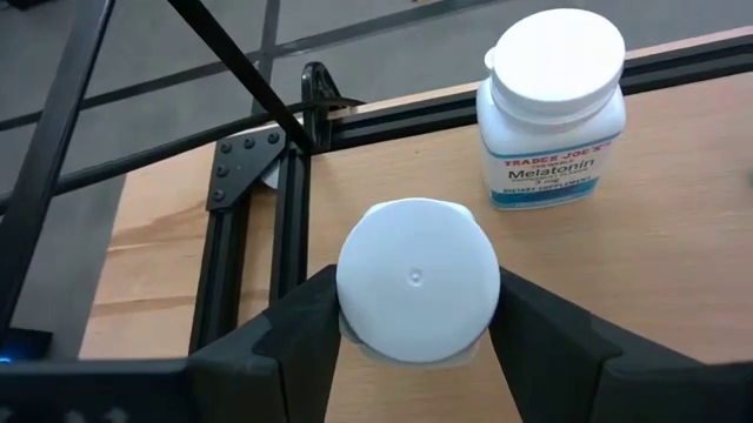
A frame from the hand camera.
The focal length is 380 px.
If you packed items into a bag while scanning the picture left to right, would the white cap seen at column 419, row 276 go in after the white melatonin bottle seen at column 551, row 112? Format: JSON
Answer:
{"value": "no"}
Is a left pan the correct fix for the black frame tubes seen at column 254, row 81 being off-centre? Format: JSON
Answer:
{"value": "yes"}
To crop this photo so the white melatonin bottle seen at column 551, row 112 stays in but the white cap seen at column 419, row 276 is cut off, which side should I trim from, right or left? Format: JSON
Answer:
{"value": "left"}
